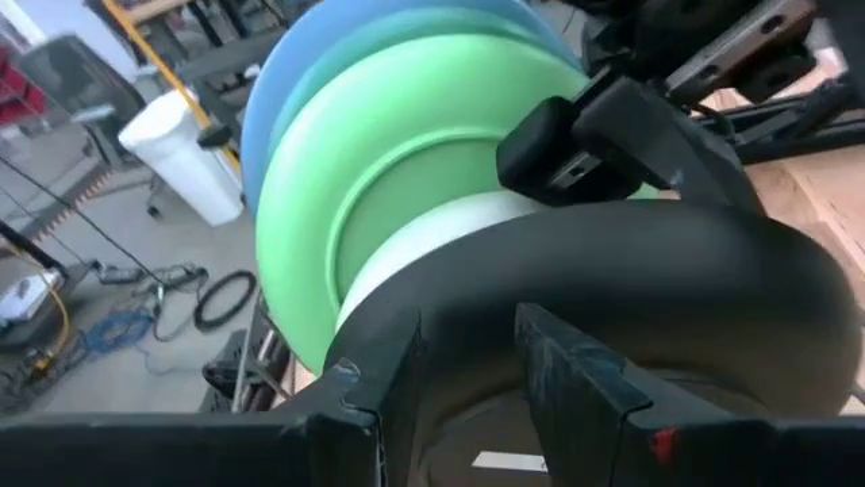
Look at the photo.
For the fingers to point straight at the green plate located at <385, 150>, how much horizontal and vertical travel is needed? 29 mm left, 33 mm up
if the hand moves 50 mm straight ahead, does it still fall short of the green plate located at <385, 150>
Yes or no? yes
